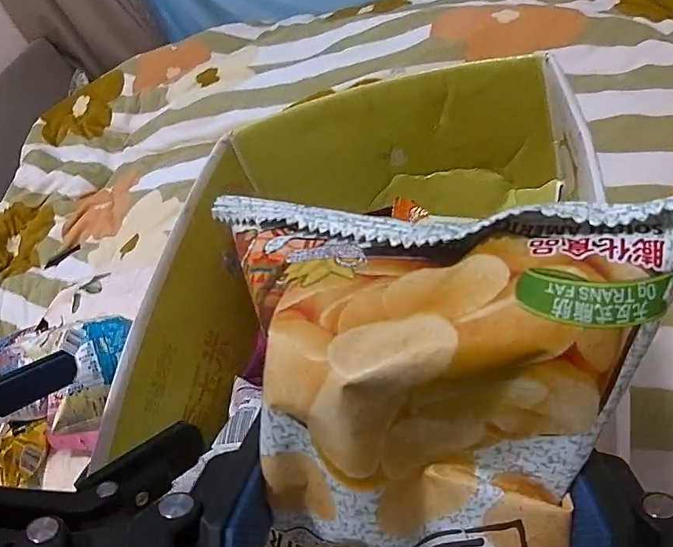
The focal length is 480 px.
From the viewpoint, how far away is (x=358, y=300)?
88mm

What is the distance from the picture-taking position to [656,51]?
0.63 metres

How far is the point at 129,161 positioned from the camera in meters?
1.17

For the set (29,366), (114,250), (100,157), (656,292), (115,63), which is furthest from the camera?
(115,63)

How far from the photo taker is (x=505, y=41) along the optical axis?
0.77 metres

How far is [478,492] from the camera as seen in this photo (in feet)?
0.26

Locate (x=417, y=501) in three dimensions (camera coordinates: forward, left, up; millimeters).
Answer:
(85, -15, -44)

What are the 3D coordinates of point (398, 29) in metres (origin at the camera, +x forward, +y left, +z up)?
(0.921, -0.115, 0.517)

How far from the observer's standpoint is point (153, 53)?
129.8 centimetres

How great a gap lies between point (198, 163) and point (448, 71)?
78.1 centimetres

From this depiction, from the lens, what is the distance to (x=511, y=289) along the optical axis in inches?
3.01

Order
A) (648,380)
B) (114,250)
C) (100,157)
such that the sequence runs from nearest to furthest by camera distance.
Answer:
1. (648,380)
2. (114,250)
3. (100,157)

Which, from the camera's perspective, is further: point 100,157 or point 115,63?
point 115,63

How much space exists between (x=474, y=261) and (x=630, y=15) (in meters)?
0.97

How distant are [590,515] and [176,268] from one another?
10.85 inches

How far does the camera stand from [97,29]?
4.522 ft

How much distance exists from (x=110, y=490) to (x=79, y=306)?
1.652 feet

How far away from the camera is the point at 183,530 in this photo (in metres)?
0.07

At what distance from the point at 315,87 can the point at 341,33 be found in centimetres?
21.1

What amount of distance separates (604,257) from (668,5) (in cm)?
104.0

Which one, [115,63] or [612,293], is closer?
[612,293]

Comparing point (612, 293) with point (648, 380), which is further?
point (648, 380)

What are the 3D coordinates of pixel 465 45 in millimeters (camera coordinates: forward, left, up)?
(802, -226, 428)
